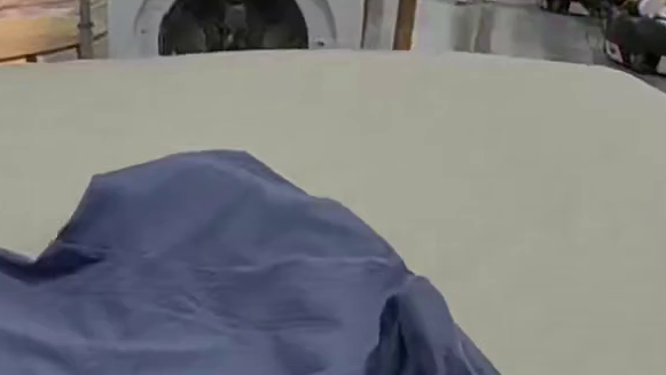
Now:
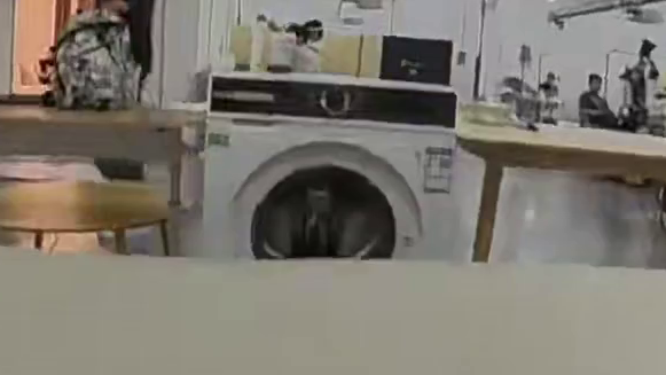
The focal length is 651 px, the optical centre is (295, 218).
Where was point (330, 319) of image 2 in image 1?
[208, 100]
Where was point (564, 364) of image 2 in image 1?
[454, 135]
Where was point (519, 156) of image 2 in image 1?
out of view
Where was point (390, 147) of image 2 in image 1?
out of view
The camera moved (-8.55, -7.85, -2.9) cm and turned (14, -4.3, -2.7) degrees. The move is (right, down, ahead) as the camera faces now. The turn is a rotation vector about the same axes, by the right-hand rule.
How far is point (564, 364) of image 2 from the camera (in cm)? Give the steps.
Match in image 1: (454, 135)
Lens distortion: too large to triangulate
Depth ≈ 67.4 cm
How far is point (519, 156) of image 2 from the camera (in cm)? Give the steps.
Match in image 1: out of view, so can't triangulate
Depth ≈ 151.8 cm
